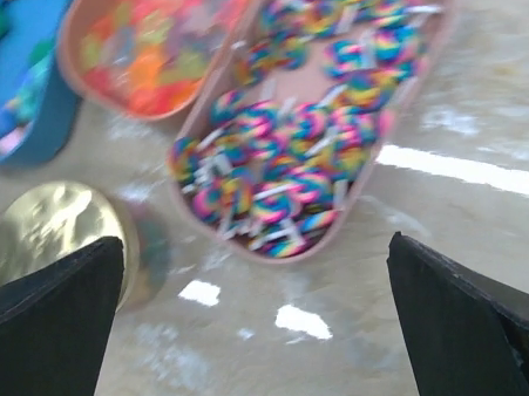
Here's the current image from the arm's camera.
1. Is the separation between the blue tray near (35,13) and the tool tip below 50 centimetres?
(A) Yes
(B) No
A
2. Is the separation between the gold lid near (62,216) and the tool tip below 33 centimetres?
(A) Yes
(B) No
A
